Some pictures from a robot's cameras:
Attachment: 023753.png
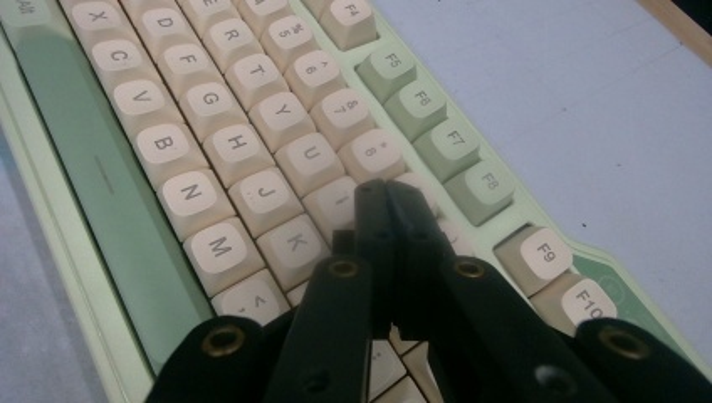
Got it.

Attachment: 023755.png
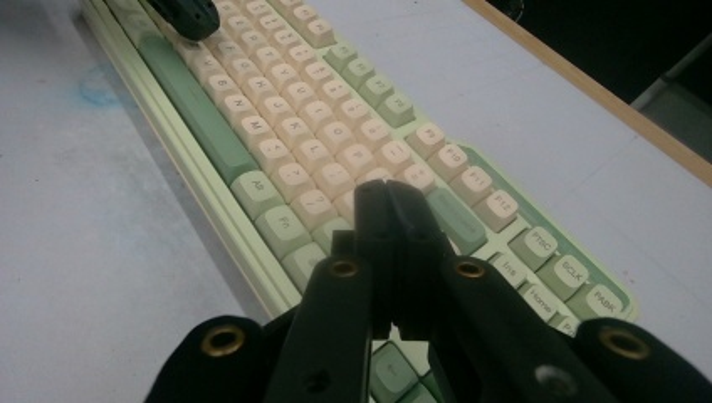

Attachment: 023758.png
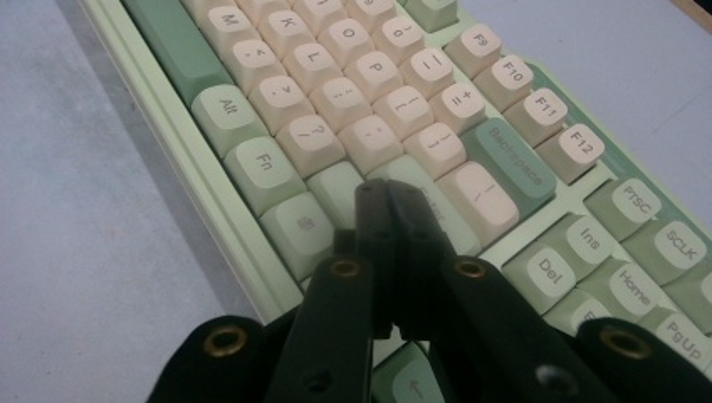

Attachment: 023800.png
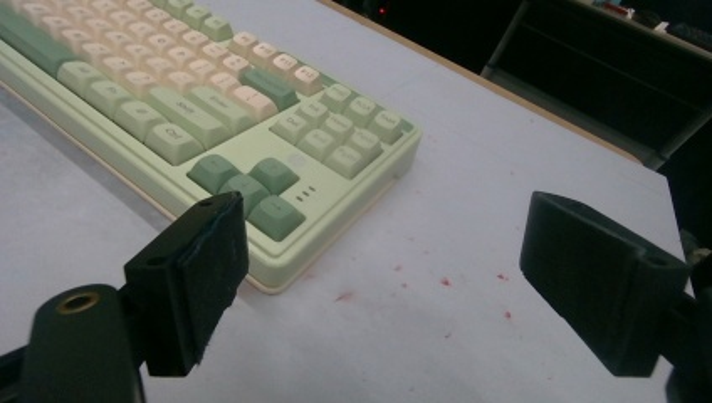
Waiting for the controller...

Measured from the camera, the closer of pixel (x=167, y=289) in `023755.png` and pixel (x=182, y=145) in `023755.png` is pixel (x=167, y=289) in `023755.png`.
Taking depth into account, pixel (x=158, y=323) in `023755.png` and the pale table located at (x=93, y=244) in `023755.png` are 50 mm apart.
